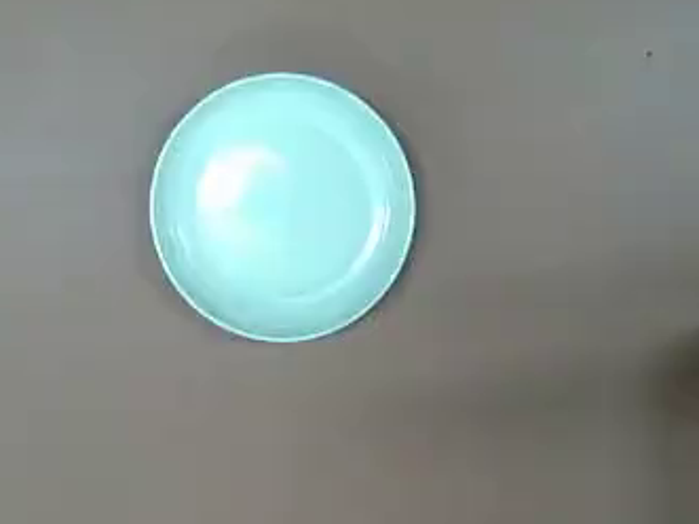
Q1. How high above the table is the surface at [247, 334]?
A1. Its height is 0.9 inches.

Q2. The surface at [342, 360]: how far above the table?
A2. It's 0.0 inches up.

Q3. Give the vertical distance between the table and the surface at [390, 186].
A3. It's 0.6 inches up.

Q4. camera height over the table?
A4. The camera is at 25.7 inches.

